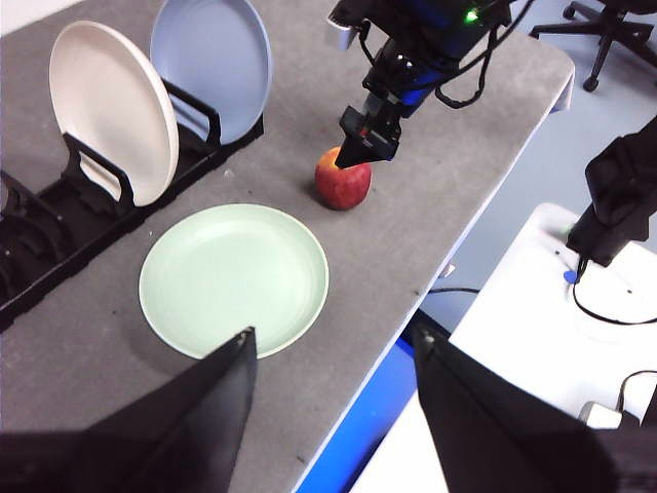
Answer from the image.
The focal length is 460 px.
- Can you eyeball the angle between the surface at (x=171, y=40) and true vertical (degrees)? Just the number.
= 36
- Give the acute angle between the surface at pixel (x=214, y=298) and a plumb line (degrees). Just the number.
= 88
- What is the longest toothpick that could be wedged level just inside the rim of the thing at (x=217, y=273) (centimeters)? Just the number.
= 18.1
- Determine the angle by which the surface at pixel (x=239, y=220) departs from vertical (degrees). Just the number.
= 56
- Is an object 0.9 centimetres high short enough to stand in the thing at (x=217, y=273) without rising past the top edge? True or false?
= True
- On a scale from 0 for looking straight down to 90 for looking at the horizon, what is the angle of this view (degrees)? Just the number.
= 34
